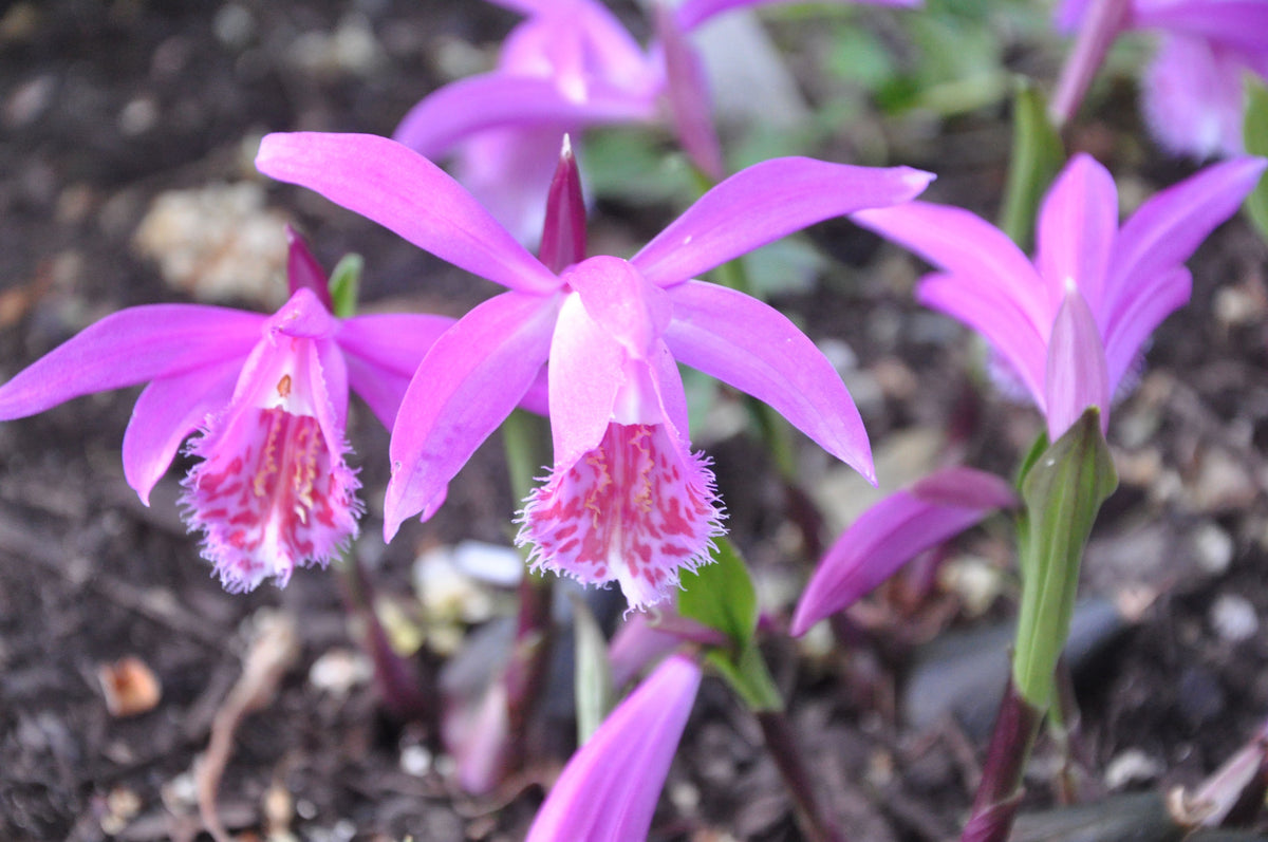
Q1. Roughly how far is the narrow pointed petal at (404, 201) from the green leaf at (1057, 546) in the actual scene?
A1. ~89mm

